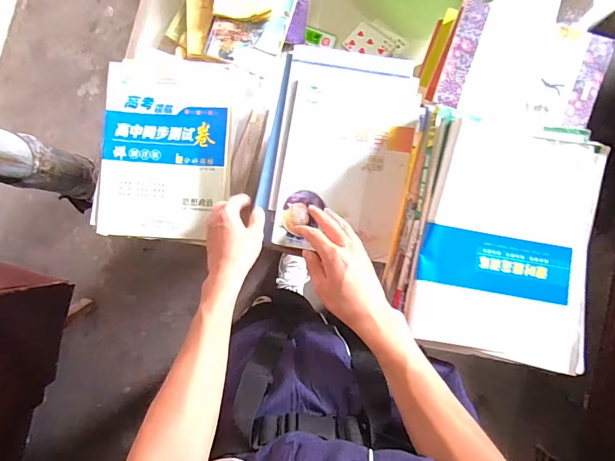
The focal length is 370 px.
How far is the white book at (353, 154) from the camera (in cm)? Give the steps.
Opposite edges: (339, 49), (306, 248)
Actual size: about 30.1 cm
Size in pixels = sqrt((339 - 306)^2 + (248 - 49)^2) = 202 px
Depth = focal length * actual size / size in pixels = 370 * 30.1 / 202 = 55.1 cm
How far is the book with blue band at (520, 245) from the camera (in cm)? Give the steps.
Opposite edges: (528, 129), (494, 359)
Actual size: about 29.7 cm
Size in pixels = sqrt((528 - 494)^2 + (359 - 129)^2) = 232 px
Depth = focal length * actual size / size in pixels = 370 * 29.7 / 232 = 47.4 cm
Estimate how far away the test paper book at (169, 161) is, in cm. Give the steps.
Opposite edges: (153, 64), (153, 238)
Actual size: about 29.0 cm
Size in pixels = 238 - 64 = 174 px
Depth = focal length * actual size / size in pixels = 370 * 29.0 / 174 = 61.7 cm
